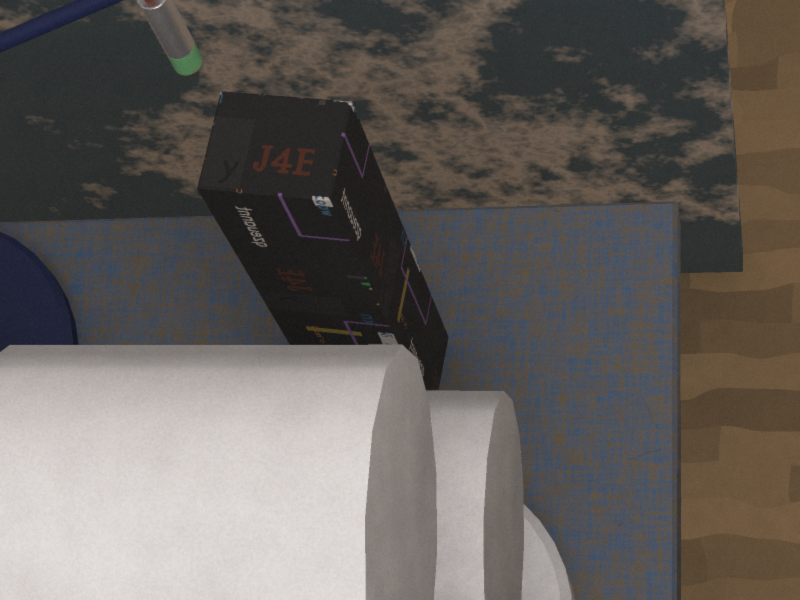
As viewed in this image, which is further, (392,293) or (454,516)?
(392,293)

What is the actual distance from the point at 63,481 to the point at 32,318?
0.421 m

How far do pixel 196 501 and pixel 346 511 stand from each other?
0.036 m

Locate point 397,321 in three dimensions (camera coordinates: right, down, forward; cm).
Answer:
(-0.1, 0.8, 78.7)

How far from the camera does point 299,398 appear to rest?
0.493 m

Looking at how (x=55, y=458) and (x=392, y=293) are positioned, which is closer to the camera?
(x=55, y=458)

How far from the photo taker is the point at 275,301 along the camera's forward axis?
774 mm

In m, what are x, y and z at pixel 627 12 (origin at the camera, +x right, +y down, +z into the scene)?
(0.141, -0.178, 1.296)

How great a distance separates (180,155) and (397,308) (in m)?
0.747

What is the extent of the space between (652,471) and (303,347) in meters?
0.348

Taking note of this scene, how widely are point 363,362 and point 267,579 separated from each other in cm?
5.9

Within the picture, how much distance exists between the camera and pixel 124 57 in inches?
54.36

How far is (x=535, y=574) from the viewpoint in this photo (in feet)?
2.606

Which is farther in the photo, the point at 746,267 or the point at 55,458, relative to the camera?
the point at 746,267

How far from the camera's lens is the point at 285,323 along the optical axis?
793 mm

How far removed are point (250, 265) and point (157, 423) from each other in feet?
0.839

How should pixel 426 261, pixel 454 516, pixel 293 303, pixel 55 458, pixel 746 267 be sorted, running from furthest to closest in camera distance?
pixel 746 267 > pixel 426 261 > pixel 293 303 > pixel 454 516 > pixel 55 458

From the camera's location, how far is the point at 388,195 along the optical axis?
75.5cm

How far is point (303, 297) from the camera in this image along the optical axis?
765 millimetres

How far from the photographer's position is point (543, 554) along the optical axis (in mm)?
797

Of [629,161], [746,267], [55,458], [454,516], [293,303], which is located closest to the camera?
[55,458]

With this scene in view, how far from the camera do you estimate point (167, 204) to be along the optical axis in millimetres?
1584

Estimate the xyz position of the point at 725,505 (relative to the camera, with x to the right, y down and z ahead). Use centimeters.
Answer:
(24.4, 15.4, 156.9)
